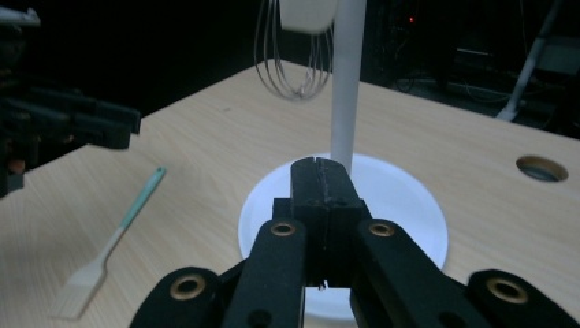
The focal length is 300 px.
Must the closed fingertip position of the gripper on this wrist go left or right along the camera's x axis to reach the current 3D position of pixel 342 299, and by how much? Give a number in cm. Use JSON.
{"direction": "right", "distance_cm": 3.5}

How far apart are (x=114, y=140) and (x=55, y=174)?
0.268 metres

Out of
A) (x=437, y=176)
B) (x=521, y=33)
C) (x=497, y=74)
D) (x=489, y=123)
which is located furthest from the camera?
(x=497, y=74)

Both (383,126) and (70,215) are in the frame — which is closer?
(70,215)

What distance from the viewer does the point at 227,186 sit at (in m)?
0.377

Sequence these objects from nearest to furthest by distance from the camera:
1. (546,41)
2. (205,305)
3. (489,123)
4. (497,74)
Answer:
(205,305) < (489,123) < (546,41) < (497,74)

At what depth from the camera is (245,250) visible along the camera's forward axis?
0.288 meters

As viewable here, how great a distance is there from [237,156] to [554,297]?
36.1cm

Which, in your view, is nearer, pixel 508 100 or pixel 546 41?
pixel 546 41

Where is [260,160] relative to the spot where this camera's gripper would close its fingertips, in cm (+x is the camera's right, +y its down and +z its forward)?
(-4.8, -1.1, 29.8)

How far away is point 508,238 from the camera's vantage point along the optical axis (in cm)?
28.4

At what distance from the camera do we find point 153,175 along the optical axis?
0.398 meters

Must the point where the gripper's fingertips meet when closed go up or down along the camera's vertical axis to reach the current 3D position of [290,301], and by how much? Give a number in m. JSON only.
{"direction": "down", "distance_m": 0.016}

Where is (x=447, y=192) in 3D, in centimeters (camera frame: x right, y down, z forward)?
(18.0, 3.2, 33.6)

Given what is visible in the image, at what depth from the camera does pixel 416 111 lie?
47.1 cm

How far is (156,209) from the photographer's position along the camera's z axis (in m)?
0.357

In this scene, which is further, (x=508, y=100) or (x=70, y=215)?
(x=508, y=100)

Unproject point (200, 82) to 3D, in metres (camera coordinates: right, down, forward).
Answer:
(-0.446, -0.406, 1.488)

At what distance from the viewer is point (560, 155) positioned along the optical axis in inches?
14.43

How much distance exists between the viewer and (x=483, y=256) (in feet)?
0.896

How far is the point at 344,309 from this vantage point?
9.36 inches

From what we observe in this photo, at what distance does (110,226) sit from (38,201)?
13.1 cm

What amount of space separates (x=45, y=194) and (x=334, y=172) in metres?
0.452

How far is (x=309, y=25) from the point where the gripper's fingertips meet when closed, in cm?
11.9

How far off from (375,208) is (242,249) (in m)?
0.143

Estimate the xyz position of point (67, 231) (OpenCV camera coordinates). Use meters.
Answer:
(-0.258, 0.079, 0.343)

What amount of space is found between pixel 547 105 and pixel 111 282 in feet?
6.495
